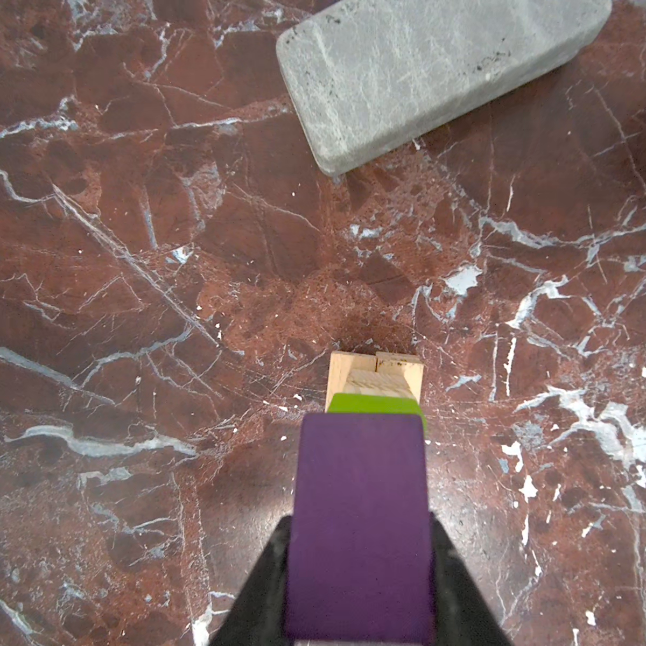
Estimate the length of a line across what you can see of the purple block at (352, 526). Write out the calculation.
Physical size ≈ 2.9 cm
Endpoints: (292, 525), (429, 529)
Apparent size = √((429 − 292)² + (529 − 525)²) = 137 px
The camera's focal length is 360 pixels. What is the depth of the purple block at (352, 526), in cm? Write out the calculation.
Depth = focal length × physical size / apparent size = 360 × 2.9 / 137 = 7.6 cm
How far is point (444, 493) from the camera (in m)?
0.222
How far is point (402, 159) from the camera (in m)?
0.219
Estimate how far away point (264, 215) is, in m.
0.224
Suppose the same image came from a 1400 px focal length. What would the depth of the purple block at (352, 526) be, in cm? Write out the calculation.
Depth = focal length × physical size / apparent size = 1400 × 2.9 / 137 = 29.6 cm
